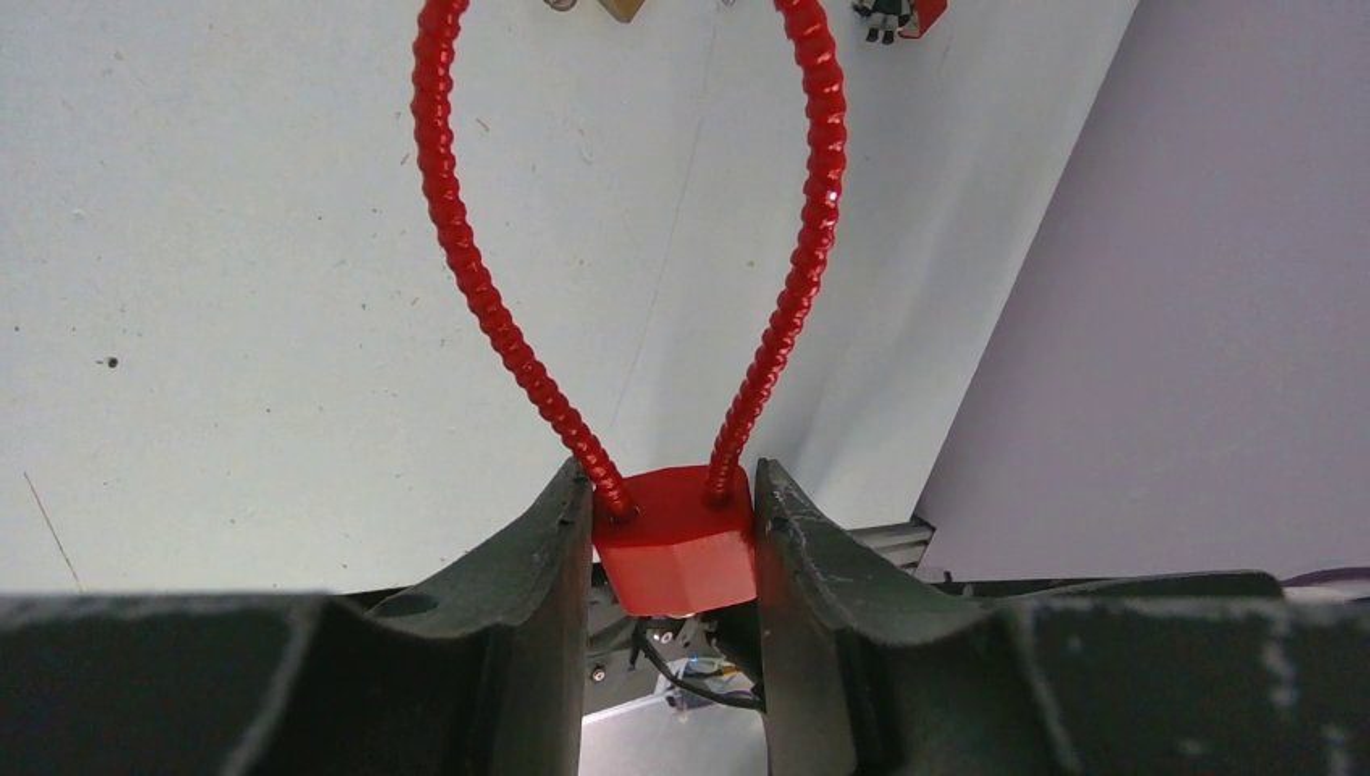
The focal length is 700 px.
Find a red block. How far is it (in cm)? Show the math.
Location: (677, 556)
Edges: (668, 470), (681, 615)
Apparent size = √((681 - 668)² + (615 - 470)²) = 146 px
Physical size ≈ 3.1 cm
Depth = focal length · physical size / apparent size = 700 · 3.1 / 146 = 14.9 cm
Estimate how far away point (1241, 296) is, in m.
0.587
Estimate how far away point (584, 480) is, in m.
0.127
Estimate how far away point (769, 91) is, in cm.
39.3
